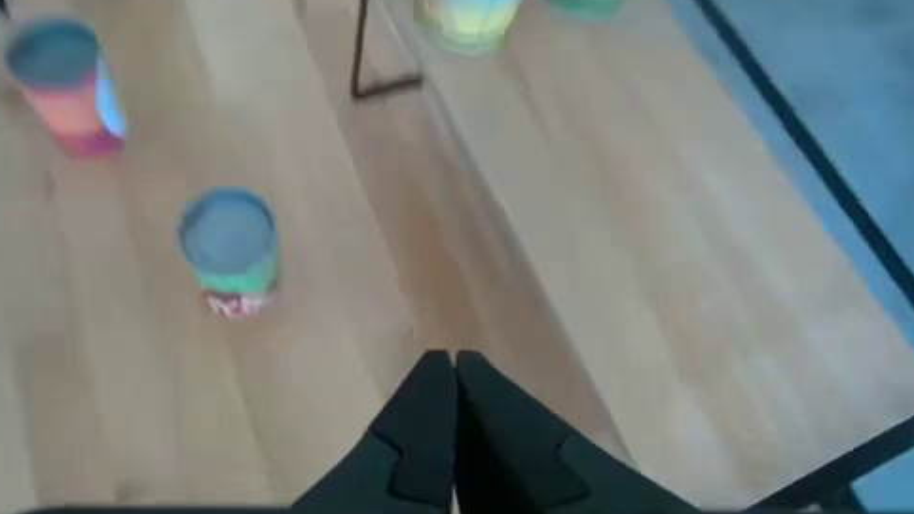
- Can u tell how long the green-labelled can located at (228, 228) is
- 9.2 centimeters
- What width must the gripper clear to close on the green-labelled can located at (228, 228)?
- 5.8 centimeters
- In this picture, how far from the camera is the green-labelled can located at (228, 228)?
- 40.2 centimeters
